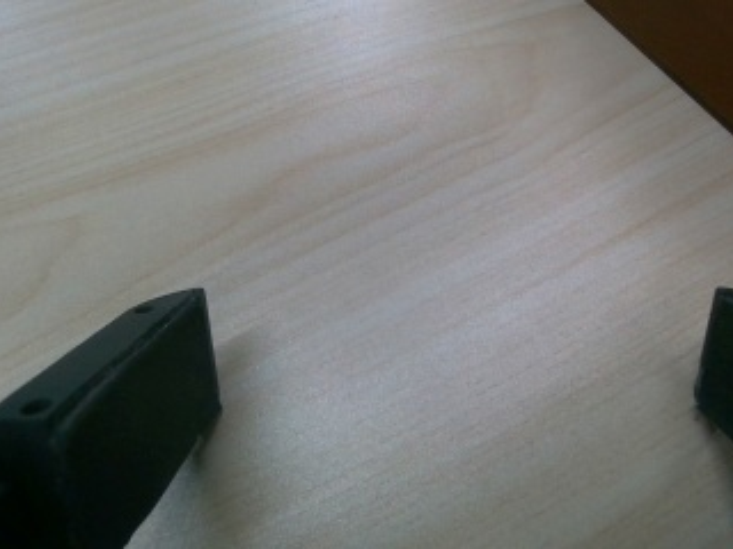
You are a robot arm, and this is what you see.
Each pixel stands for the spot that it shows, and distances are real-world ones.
How far does the spot at pixel <686, 419> sit from the spot at pixel <438, 65>?
4.3in
please estimate depth for the spot at pixel <553, 451>
3.7in
What's the distance from my viewpoint to the spot at pixel <287, 220>?
4.8in
the depth at the spot at pixel <88, 83>?
5.8in
